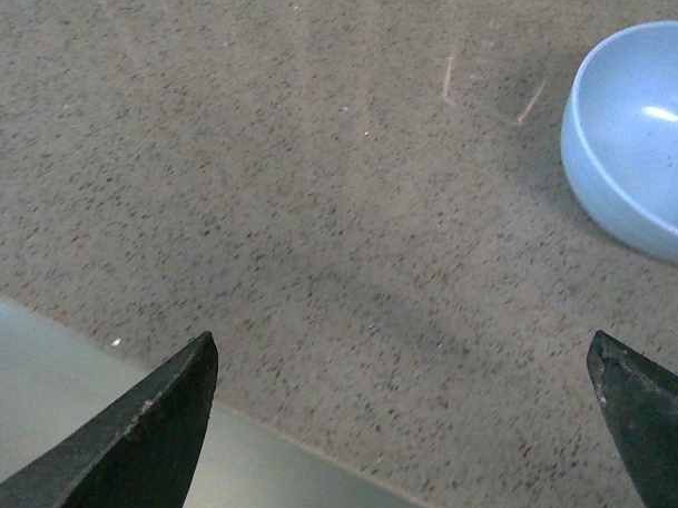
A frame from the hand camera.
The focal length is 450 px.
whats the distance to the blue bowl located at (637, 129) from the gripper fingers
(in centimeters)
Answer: ~25.3 centimeters
